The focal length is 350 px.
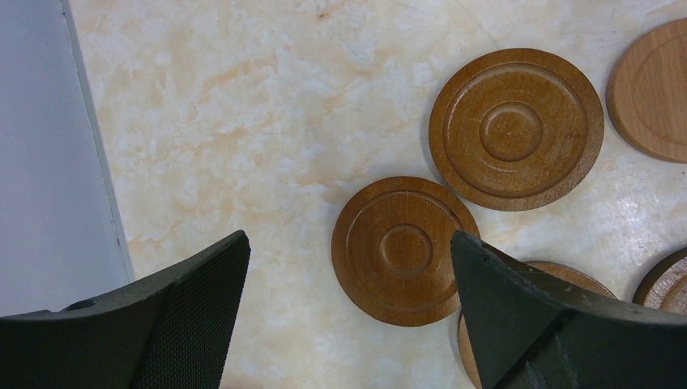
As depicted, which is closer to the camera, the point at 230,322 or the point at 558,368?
the point at 558,368

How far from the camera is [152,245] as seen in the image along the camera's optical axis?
0.321 metres

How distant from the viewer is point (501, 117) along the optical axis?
0.239m

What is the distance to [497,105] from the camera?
0.239 metres

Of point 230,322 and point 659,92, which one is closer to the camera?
point 230,322

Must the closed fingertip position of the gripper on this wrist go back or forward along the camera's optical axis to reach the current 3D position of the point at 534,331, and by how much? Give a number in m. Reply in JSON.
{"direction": "back", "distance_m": 0.068}

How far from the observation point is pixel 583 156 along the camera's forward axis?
225 mm

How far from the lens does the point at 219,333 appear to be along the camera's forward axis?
4.49 inches

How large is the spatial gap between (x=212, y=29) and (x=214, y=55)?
2.3cm

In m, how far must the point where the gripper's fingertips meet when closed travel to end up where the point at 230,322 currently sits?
0.056

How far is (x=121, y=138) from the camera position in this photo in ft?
1.076

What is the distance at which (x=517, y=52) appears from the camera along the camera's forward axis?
231 millimetres

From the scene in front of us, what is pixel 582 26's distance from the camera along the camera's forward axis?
232 mm

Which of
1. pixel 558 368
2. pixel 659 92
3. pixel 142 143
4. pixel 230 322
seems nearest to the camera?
pixel 558 368

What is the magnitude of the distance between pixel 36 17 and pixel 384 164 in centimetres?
40.0

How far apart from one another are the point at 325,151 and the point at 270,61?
89 millimetres

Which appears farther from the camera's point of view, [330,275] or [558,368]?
[330,275]

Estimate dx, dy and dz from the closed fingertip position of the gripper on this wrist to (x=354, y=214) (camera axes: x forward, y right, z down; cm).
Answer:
(11.3, 0.4, -0.4)

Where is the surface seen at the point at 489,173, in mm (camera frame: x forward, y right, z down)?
(241, 97, -14)

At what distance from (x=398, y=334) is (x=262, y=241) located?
0.132 m

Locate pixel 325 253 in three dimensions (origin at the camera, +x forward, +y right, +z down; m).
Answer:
(0.279, -0.019, 0.047)

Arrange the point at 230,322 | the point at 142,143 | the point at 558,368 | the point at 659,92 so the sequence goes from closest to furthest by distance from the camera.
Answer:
1. the point at 558,368
2. the point at 230,322
3. the point at 659,92
4. the point at 142,143

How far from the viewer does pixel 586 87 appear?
0.727 ft

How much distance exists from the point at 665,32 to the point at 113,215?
0.507m

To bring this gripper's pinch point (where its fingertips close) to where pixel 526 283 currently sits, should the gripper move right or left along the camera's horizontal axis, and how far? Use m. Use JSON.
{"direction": "right", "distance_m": 0.045}

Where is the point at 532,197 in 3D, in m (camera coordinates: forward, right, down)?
(0.234, 0.123, 0.002)

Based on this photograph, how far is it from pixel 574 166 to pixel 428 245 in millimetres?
109
